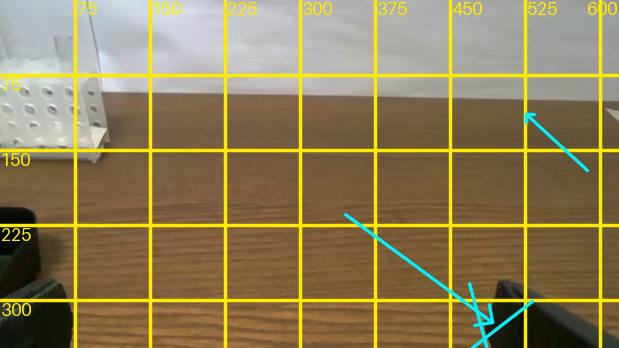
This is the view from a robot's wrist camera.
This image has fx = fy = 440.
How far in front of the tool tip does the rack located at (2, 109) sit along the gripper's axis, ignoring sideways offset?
about 12.7 inches

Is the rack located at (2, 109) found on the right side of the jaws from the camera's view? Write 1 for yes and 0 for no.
0

